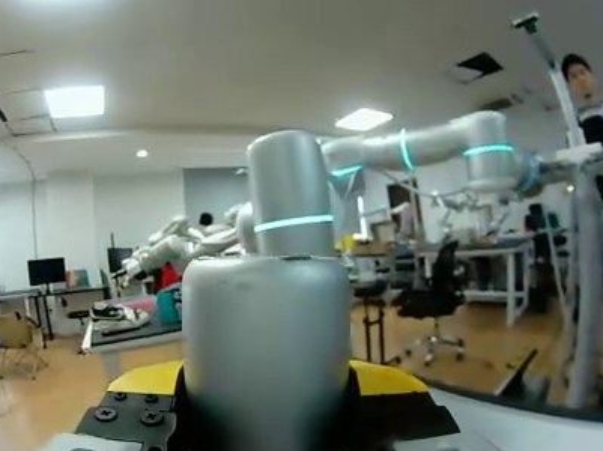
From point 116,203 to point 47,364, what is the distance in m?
2.598

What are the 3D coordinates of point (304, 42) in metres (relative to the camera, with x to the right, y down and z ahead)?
(0.052, -1.503, 2.318)

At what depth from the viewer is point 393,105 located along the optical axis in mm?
3817

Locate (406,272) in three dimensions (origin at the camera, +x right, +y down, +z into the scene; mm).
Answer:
(1547, 686, 4458)

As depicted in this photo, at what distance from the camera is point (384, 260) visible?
14.062ft

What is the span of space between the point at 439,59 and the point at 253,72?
1852 mm

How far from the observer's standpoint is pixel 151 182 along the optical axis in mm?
4583

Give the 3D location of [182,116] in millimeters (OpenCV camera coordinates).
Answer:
(-1352, -1270, 3346)

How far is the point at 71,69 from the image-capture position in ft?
6.049

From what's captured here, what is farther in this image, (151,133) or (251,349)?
(151,133)

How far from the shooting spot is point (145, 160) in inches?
165.86

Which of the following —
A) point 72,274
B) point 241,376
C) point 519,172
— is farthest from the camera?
point 72,274

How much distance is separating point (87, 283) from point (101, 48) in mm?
3353

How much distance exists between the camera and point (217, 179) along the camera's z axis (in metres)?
5.159

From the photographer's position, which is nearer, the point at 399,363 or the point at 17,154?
the point at 399,363

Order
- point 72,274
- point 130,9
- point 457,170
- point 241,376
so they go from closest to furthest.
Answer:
point 241,376 → point 130,9 → point 72,274 → point 457,170

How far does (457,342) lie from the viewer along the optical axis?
7.646 ft

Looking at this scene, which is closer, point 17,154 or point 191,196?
point 17,154

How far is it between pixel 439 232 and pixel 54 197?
5.264m

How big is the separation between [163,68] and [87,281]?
3.240m

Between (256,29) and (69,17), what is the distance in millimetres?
1359

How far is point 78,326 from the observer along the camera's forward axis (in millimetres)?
3625

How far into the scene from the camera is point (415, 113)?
412.0 centimetres
